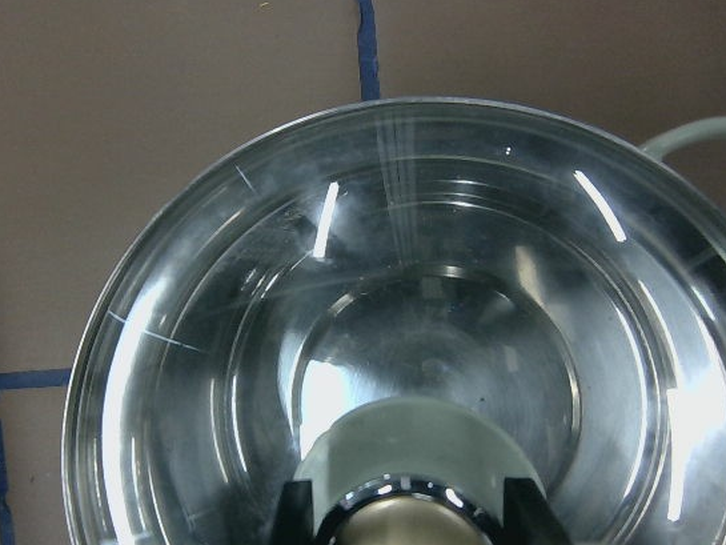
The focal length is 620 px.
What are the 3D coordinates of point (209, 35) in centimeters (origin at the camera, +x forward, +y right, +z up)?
(33.6, -8.3, 12.8)

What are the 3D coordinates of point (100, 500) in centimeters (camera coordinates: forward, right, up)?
(21.2, -9.1, -7.9)

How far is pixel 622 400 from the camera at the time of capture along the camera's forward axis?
26.1cm

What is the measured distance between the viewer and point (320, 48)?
32.8cm

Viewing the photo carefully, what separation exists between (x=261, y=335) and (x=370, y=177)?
9.5 cm

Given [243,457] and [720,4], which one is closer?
[243,457]

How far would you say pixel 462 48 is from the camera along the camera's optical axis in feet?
1.045

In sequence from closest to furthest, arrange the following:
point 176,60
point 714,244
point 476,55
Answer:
point 714,244 → point 476,55 → point 176,60

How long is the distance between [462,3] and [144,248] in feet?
0.694

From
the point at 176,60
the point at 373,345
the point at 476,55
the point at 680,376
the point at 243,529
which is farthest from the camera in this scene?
the point at 176,60

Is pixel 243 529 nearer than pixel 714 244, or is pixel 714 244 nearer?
pixel 714 244

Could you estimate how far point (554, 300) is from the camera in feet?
0.876

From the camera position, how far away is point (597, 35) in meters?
0.310

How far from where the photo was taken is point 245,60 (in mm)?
334

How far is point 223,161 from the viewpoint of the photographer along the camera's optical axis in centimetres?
20.0

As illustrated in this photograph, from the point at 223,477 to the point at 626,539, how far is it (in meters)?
0.172

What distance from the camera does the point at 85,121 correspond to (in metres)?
0.347

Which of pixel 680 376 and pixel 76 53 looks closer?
pixel 680 376

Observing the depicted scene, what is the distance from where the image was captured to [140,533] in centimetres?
21.9

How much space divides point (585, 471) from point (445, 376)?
2.92 inches

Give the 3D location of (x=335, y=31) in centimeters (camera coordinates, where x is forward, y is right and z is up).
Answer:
(32.7, -1.5, 12.7)

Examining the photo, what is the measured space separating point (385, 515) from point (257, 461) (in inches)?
6.02

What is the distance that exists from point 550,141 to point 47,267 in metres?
0.290
